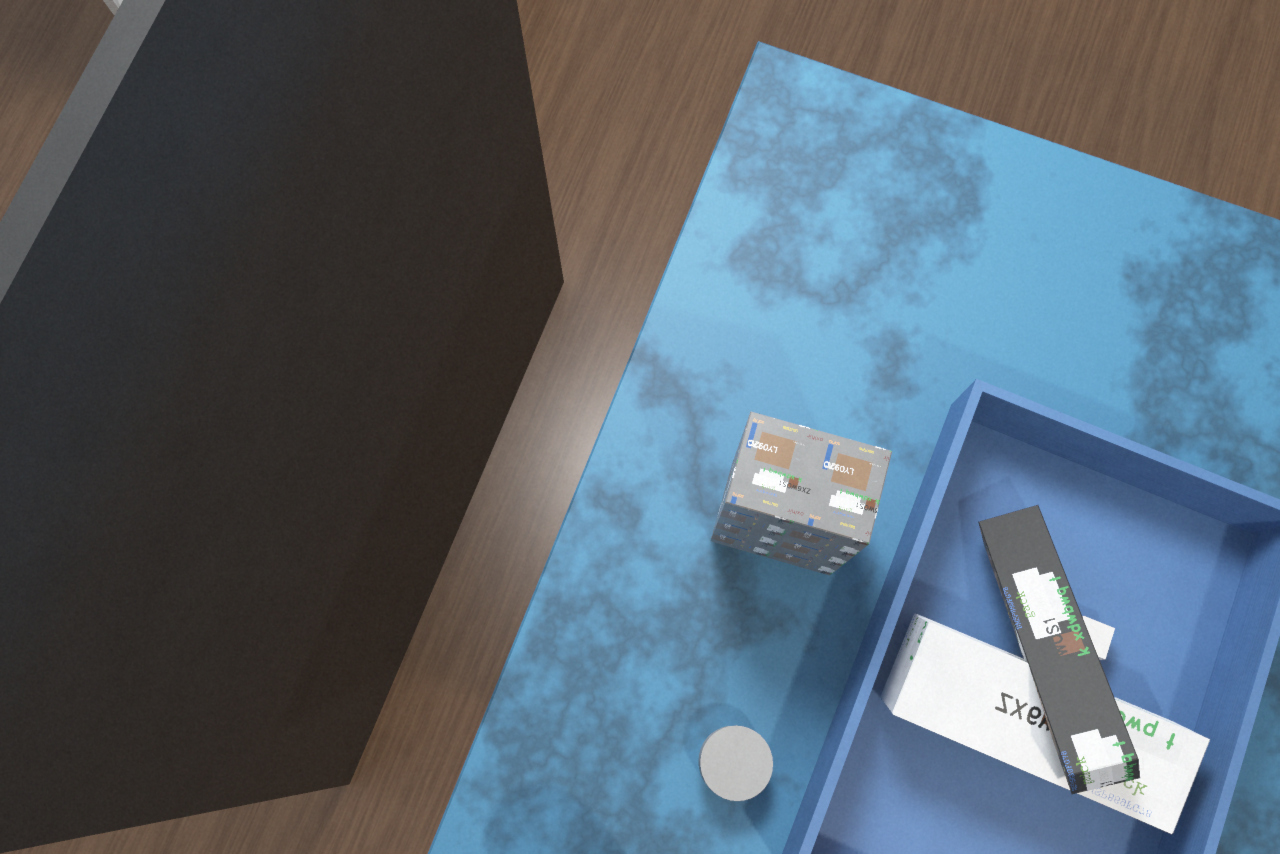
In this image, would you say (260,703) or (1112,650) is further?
(260,703)

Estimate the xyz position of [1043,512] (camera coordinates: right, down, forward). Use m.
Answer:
(0.317, 0.067, 0.949)

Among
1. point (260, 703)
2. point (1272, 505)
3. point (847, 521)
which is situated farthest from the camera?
point (260, 703)

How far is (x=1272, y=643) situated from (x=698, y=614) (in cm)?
40.9

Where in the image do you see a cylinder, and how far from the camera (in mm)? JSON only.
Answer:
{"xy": [735, 763], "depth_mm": 877}

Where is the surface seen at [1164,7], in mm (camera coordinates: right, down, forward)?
(873, -699, 2012)

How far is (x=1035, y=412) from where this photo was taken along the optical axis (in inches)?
35.21

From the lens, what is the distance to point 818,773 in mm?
875

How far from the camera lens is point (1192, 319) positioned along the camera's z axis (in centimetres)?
99.1

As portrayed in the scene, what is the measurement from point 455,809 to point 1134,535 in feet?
1.845

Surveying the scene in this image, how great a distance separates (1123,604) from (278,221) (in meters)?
0.689

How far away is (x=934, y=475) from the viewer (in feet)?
2.981

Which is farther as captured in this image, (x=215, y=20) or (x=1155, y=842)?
(x=1155, y=842)

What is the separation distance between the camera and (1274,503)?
878 millimetres

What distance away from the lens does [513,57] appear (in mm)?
1216

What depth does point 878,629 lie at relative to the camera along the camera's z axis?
0.873 metres

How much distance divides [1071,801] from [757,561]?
290 millimetres

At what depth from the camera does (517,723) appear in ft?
2.994
